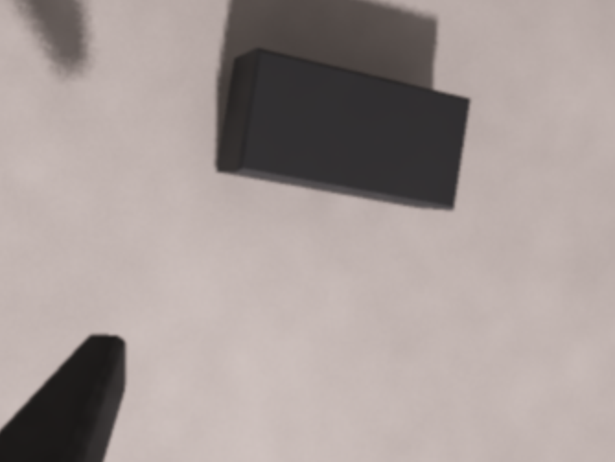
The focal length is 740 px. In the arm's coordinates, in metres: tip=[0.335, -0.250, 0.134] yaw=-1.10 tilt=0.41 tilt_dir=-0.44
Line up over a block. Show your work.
Block: at (341, 131)
Spot straight below the gripper: (257, 308)
Offset right in the image ≈ 0.012 m
Offset up in the image ≈ 0.042 m
Image right, in the arm's axes = (cos(yaw), sin(yaw)) = (cos(-1.10), sin(-1.10)) = (0.454, -0.891)
Image up, in the arm's axes = (-sin(yaw), cos(yaw)) = (0.891, 0.454)
Move = offset right × image right + offset up × image up = 0.012 × (0.454, -0.891) + 0.042 × (0.891, 0.454) = (0.043, 0.008) m
Target = tip + move = (0.335, -0.250) + (0.043, 0.008) = (0.378, -0.242) m
Distance to move = √(0.043² + 0.008²) = 0.044 m
Lined up before moving (within 0.02 m)? 0.044 ≥ 0.02, so no
